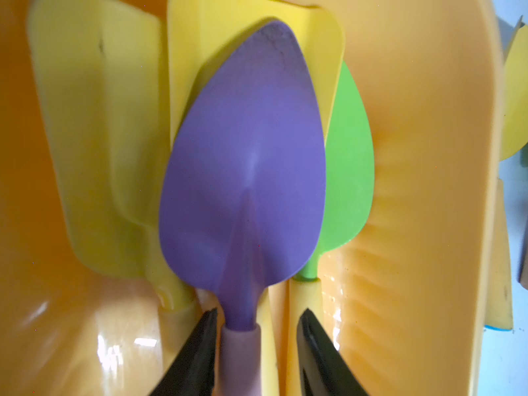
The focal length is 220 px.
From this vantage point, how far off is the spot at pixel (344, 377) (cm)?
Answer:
approximately 6.3 centimeters
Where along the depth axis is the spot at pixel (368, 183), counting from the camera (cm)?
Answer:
approximately 10.8 centimeters
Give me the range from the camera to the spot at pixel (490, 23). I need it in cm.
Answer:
approximately 7.2 centimeters
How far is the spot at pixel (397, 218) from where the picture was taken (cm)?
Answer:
approximately 11.3 centimeters
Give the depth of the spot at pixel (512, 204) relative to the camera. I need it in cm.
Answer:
approximately 20.4 centimeters
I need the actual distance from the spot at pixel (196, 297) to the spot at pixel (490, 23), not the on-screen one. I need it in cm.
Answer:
approximately 13.3 centimeters
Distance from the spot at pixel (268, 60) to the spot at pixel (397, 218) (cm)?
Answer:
approximately 9.3 centimeters
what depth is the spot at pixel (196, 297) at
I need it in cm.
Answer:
approximately 8.5 centimeters
